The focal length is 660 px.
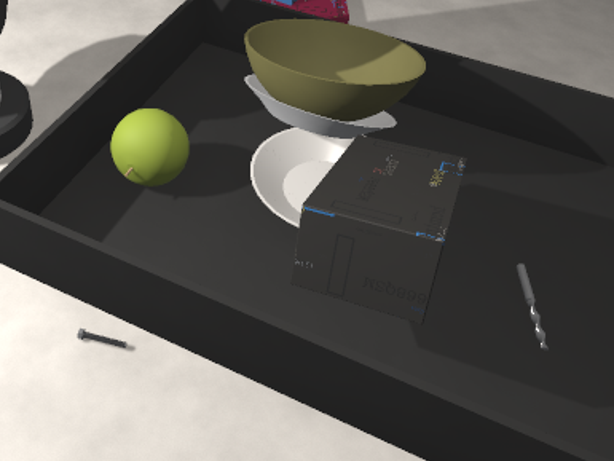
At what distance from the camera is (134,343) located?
49.5 centimetres

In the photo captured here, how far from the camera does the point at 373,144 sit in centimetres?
56.9

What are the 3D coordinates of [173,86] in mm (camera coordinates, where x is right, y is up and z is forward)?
(-151, 161, 716)

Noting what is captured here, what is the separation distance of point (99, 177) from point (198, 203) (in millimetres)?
99

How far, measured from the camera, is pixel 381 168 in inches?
20.52

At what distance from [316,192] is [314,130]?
0.164m

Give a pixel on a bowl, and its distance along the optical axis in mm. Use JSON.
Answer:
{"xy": [332, 61], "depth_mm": 683}

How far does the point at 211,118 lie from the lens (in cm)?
68.8

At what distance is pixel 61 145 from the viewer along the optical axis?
1.812 feet

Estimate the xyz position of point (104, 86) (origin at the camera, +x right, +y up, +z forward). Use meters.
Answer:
(-0.190, 0.134, 0.588)

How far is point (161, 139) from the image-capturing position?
0.558m

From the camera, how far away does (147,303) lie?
47.8 cm

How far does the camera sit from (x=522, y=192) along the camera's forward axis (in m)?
0.684
